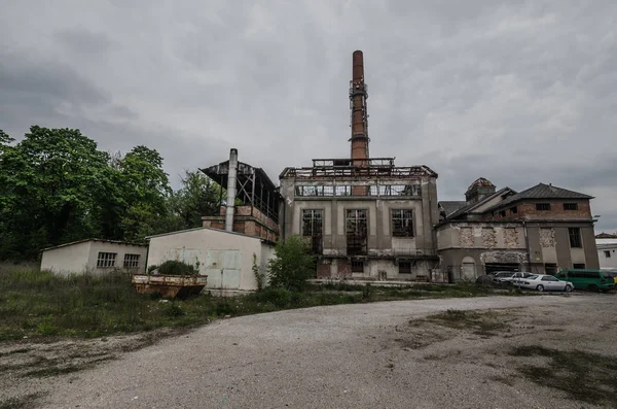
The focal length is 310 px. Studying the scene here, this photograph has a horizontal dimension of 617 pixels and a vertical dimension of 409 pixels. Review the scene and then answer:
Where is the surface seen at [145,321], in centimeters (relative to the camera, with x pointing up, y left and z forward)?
(-324, 451, 855)

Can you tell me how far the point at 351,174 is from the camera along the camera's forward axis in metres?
28.2

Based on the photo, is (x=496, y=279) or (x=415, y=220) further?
(x=415, y=220)

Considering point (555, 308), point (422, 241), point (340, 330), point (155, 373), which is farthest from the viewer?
point (422, 241)

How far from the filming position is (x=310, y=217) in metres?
27.1

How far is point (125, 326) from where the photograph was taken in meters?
7.98

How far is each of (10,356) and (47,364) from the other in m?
1.06

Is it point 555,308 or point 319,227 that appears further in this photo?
point 319,227

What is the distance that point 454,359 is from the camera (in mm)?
5641

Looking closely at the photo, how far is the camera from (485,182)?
34.2 meters

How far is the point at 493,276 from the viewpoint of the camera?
73.7ft

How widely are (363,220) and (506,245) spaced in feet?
36.3

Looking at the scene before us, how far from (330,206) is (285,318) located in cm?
1807

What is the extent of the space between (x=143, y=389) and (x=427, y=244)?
2465 cm

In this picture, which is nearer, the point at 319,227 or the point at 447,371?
the point at 447,371

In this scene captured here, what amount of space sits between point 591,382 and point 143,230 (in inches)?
1011

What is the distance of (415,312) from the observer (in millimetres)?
10781

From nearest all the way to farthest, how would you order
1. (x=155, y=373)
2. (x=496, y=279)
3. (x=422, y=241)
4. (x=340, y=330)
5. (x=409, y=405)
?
(x=409, y=405)
(x=155, y=373)
(x=340, y=330)
(x=496, y=279)
(x=422, y=241)

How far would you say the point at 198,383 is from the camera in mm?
4352

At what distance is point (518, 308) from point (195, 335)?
11848mm

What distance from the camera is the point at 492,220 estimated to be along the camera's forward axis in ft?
79.4

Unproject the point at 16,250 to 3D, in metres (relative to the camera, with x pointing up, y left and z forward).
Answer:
(-3.31, 20.86, 22.14)

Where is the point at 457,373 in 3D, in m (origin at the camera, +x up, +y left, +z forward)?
(-2.66, -2.34, 4.87)
